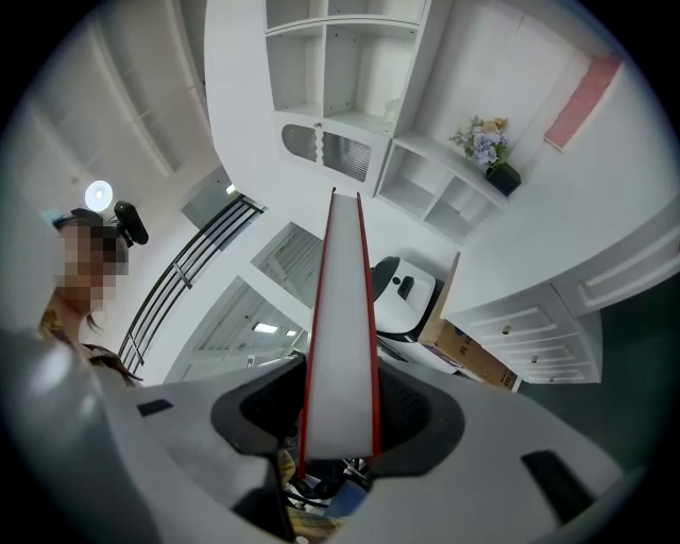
<question>From the camera's point of view, is point <353, 355> more than 20 centimetres away? Reply YES or NO.</question>
<answer>NO</answer>
<question>What distance separates point <237, 211> from the camera? Measure in cm. Tell me briefly.</question>
<answer>The depth at point <237, 211> is 243 centimetres.</answer>
<question>Is point <385, 211> nearer to the camera than point <270, 213>, or the other way round? Answer in a sentence.</question>
<answer>The nearer to the camera, of point <270, 213> and point <385, 211>, is point <385, 211>.</answer>
<question>Ranking point <396, 180> and point <225, 231> by distance from the camera, which comes out farther? Answer in a sentence.</question>
<answer>Of the two, point <396, 180> and point <225, 231>, the farther is point <225, 231>.</answer>
<question>Report the point-to-point distance between point <237, 211> and point <270, 213>. Measure in cm. Tell me briefly.</question>
<answer>From point <237, 211> to point <270, 213> it is 88 centimetres.</answer>
